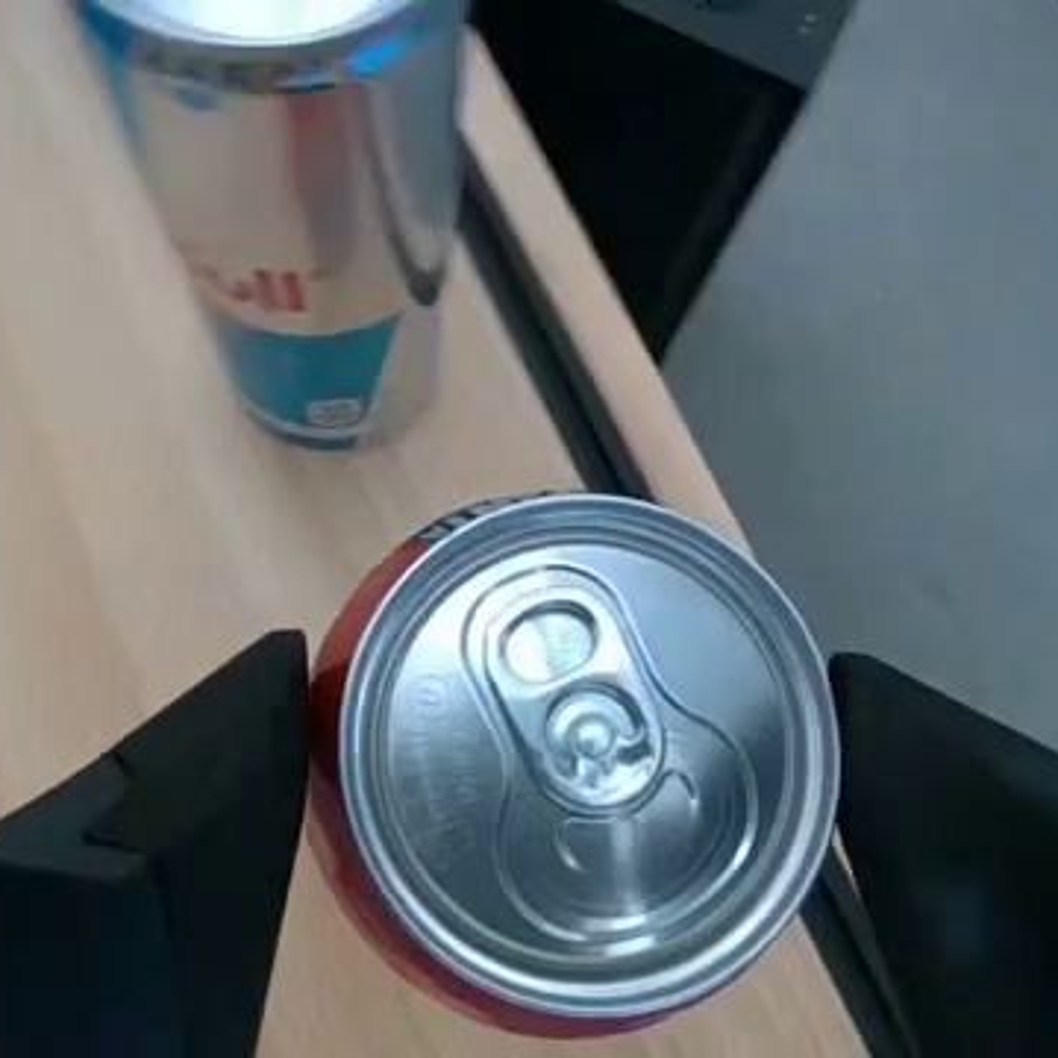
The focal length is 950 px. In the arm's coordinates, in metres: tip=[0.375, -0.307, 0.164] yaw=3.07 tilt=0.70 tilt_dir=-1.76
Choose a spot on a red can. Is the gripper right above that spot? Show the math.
Red can: at (583, 750)
Spot straight below the gripper: (579, 693)
Error right in the picture ≈ -0.002 m
Error up in the picture ≈ -0.007 m
Picture right, in the arm's axes = (cos(yaw), sin(yaw)) = (cos(3.07), sin(3.07)) = (-0.997, 0.072)
Picture up, in the arm's axes = (-sin(yaw), cos(yaw)) = (-0.072, -0.997)
Move = error right × picture right + error up × picture up = -0.002 × (-0.997, 0.072) + (-0.007) × (-0.072, -0.997) = (0.002, 0.007) m
Target = tip + move = (0.375, -0.307) + (0.002, 0.007) = (0.377, -0.300) m
Length of the move = √(0.002² + 0.007²) = 0.007 m
Lined up (within 0.02 m)? 0.007 < 0.02, so yes
